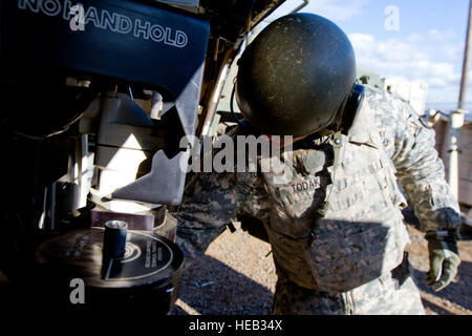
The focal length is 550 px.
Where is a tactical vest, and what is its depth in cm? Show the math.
Pixel: (346, 219)
Edge pixels: (317, 289), (365, 114)
Size in pixels = √((365 - 317)² + (289 - 114)²) = 181 px
True size ≈ 50.0 cm
Distance = focal length · true size / size in pixels = 550 · 50.0 / 181 = 151.9 cm
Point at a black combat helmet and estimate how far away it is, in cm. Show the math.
Pixel: (296, 76)
Edge pixels: (254, 126), (337, 26)
Size in pixels = √((337 - 254)² + (126 - 26)²) = 130 px
True size ≈ 31.3 cm
Distance = focal length · true size / size in pixels = 550 · 31.3 / 130 = 132.4 cm
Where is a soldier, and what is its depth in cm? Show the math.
Pixel: (330, 180)
Edge pixels: (265, 28), (385, 312)
Size in pixels = √((385 - 265)² + (312 - 28)²) = 308 px
True size ≈ 85.1 cm
Distance = focal length · true size / size in pixels = 550 · 85.1 / 308 = 152.0 cm
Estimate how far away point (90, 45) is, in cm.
85.8
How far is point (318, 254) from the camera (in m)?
1.51
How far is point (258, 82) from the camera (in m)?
1.32
